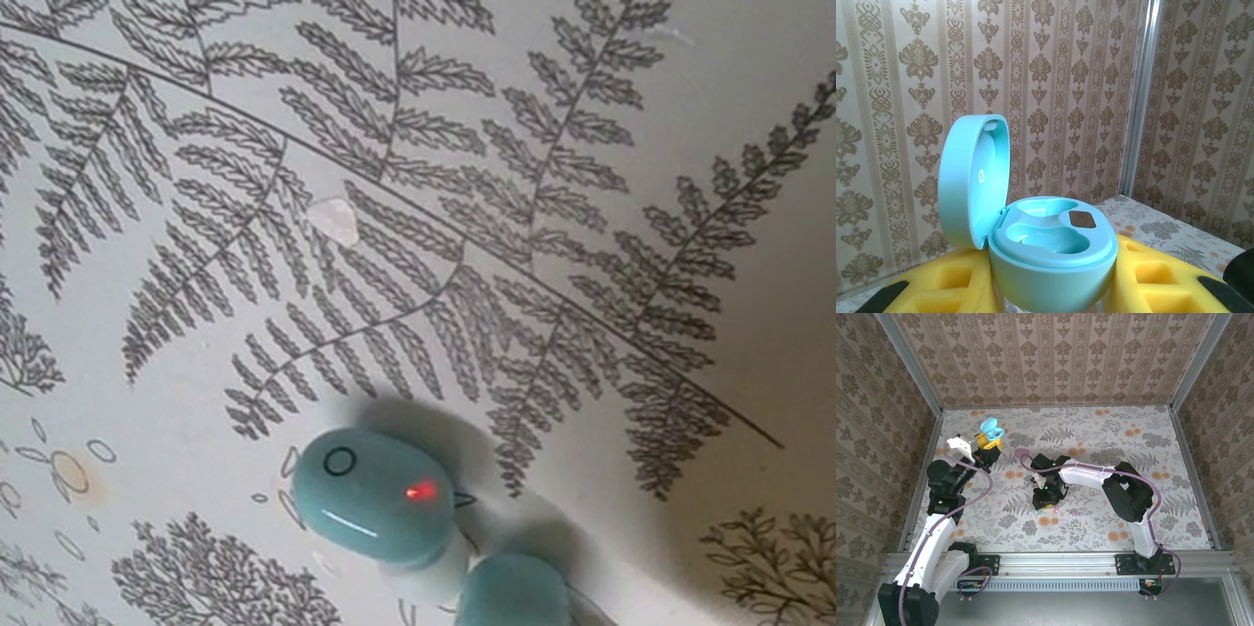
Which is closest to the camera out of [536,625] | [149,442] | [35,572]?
[536,625]

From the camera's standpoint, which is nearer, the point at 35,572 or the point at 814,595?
the point at 814,595

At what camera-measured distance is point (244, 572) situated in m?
0.143

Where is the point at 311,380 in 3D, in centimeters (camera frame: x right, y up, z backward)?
(-1.5, -0.9, -11.5)

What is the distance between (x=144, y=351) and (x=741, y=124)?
0.095 meters

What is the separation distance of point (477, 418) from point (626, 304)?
2.6 centimetres

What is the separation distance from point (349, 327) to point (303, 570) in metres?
0.050

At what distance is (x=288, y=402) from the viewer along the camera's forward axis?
119mm

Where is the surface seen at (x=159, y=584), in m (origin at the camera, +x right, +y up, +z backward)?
(-0.050, -0.053, -0.160)

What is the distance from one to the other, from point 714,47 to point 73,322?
0.108 m

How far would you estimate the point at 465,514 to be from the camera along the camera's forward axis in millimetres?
111

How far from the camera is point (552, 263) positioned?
0.089 meters

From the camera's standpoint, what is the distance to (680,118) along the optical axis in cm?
7.6

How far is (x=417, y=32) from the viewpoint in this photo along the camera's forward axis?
0.087m

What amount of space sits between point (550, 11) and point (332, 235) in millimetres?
38

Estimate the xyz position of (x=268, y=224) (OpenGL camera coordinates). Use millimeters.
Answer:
(-19, 11, -108)

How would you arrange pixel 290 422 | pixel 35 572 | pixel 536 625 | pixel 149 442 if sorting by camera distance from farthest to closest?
pixel 35 572
pixel 149 442
pixel 290 422
pixel 536 625

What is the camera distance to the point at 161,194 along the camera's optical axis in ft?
0.378

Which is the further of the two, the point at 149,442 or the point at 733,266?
the point at 149,442

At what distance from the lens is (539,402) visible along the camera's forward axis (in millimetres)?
97

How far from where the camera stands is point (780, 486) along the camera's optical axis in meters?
0.085

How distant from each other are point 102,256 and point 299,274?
3.7 cm

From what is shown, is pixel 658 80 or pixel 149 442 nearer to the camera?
pixel 658 80
